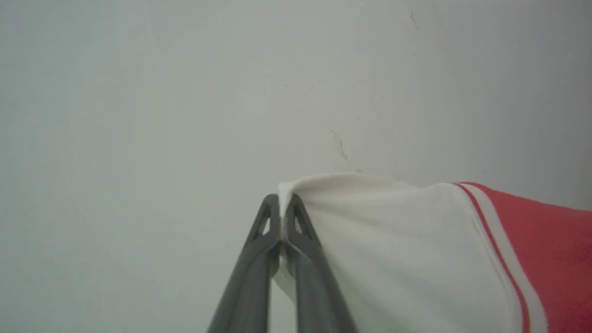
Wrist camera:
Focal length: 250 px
Q: Can you tell how far the pale wall at pixel (169,89) is from the camera (mm)? Tell me briefly.
A: The depth is 615 mm.
Q: Can you tell how far the point at (79,43) is from the camera (mm)? Tell me briefly.
A: The depth is 609 mm.
Q: Can you tell how far the point at (550,188) is from the camera (mm)? Tell me briefly.
A: The depth is 649 mm.
Q: Can you tell how far the point at (58,43) is from the camera (mm)? Tell me briefly.
A: The depth is 604 mm.
Q: Can you tell how far the point at (284,123) is from the camera (mm)? Tell me briefly.
A: The depth is 630 mm.
Q: Can you tell how far the point at (160,92) is from the camera (mm)? Tell me briefly.
A: The depth is 613 mm.
